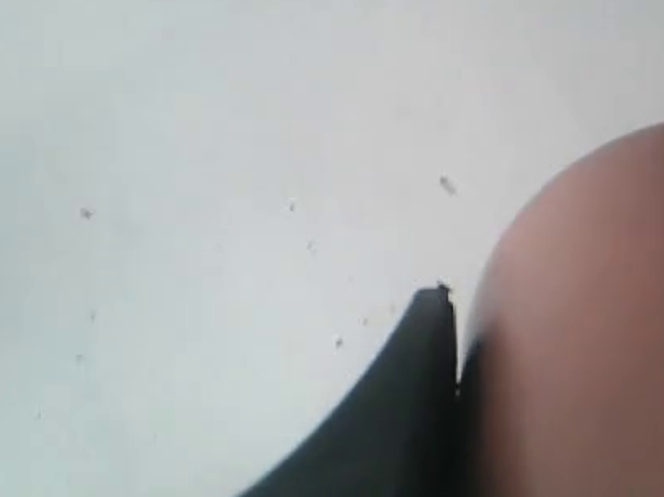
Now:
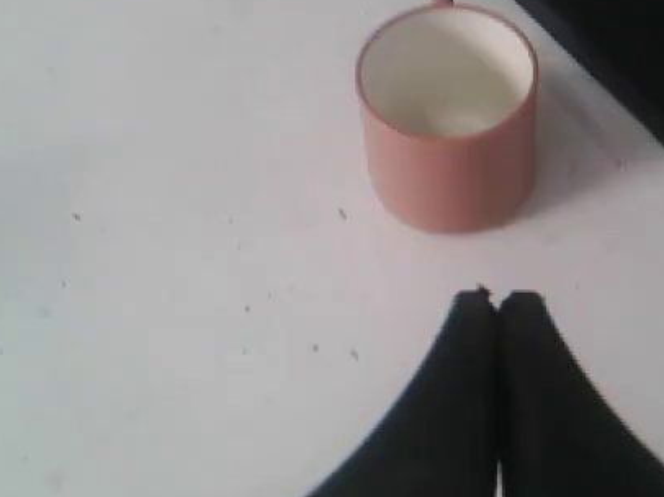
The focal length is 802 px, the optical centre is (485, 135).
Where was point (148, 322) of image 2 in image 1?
[220, 371]
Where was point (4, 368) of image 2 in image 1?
[54, 442]
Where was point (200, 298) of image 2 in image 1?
[282, 331]
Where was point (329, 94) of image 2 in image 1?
out of view
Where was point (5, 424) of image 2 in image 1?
out of view
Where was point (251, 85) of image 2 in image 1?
out of view
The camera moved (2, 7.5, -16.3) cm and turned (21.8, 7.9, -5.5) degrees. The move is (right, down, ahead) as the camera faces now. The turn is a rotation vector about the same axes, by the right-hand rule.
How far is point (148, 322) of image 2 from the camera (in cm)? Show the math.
In image 1: (220, 371)
Lens distortion: small
With the camera's turn undone = (220, 371) rotated by (-21.8, -7.9, 5.5) degrees = (-33, 755)
Shift in y = 755 - 322 = 433 px
Pixels from centre = 755 - 135 = 620 px
Depth = (focal length * move down - pixels from centre * move ahead) / shift = (802 * 7.5 - 620 * (-16.3)) / 433 = (6015 - (-10106)) / 433 = 16121 / 433 = 37.2 cm
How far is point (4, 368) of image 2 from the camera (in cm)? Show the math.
In image 1: (54, 442)
Lens distortion: small
With the camera's turn undone = (54, 442) rotated by (-21.8, -7.9, 5.5) degrees = (-311, 869)
Shift in y = 869 - 368 = 501 px
Pixels from centre = 869 - 135 = 734 px
Depth = (focal length * move down - pixels from centre * move ahead) / shift = (802 * 7.5 - 734 * (-16.3)) / 501 = (6015 - (-11964.2)) / 501 = 17979.2 / 501 = 35.9 cm
